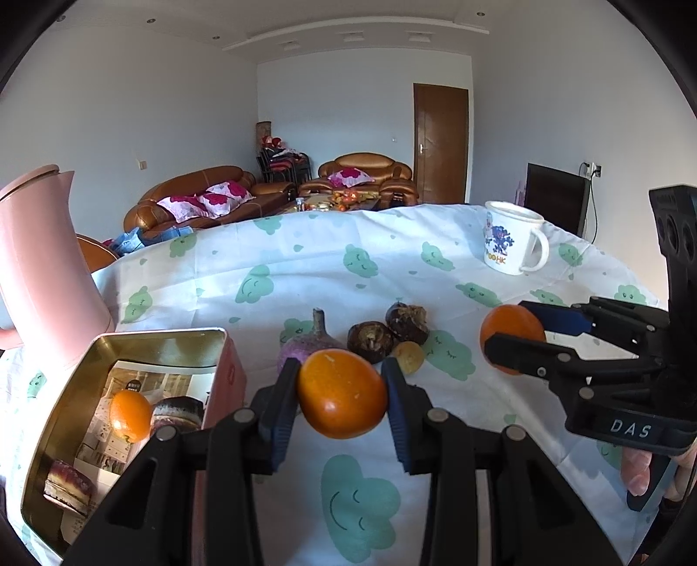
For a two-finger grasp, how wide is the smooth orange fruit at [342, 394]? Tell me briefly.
I'd say 3.4 cm.
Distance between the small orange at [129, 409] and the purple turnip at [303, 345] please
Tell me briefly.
Around 13.7 cm.
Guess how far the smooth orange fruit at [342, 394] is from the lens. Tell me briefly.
Close to 9.1 cm.
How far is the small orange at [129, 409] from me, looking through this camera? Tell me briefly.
12.8 cm, roughly.
